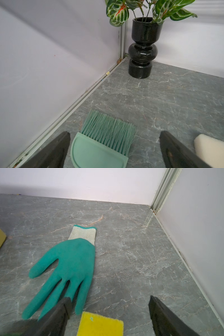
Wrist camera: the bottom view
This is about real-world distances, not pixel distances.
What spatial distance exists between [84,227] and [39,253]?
0.135 metres

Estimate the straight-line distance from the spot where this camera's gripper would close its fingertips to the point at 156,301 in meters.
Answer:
0.044

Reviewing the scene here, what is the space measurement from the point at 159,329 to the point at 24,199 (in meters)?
0.512

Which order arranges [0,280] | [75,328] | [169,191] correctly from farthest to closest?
[169,191] > [0,280] > [75,328]

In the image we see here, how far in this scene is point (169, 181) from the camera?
0.389 m

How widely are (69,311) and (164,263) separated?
24.2 cm

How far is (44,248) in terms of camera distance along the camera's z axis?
9.00 inches

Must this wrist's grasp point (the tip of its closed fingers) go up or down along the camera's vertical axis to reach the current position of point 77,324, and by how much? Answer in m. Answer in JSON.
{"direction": "down", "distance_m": 0.065}

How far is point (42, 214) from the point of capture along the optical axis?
302mm

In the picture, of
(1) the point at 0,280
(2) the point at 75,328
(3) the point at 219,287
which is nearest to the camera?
(2) the point at 75,328

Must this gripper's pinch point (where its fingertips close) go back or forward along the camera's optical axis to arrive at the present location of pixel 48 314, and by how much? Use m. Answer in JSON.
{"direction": "back", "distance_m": 0.019}

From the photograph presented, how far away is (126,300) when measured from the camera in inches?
7.46

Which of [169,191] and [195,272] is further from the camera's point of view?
[169,191]

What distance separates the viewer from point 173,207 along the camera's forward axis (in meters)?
0.393

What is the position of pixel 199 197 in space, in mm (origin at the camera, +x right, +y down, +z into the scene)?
(282, -165, 310)

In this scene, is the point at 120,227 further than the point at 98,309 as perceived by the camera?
Yes

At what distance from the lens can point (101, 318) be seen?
0.498ft

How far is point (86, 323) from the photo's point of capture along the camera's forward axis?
146 mm

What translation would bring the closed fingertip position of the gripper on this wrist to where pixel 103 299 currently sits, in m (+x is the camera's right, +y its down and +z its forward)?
(-0.013, 0.037, 0.089)

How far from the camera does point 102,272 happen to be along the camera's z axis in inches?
8.49

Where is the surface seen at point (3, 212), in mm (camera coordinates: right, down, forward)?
(-342, -116, 281)

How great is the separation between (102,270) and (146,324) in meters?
0.126

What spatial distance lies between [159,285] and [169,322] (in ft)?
0.534

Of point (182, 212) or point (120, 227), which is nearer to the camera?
point (120, 227)

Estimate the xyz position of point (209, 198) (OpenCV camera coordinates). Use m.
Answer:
(0.288, -0.150, 0.285)

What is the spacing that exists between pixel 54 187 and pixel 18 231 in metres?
0.207

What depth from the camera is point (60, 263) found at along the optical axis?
192 millimetres
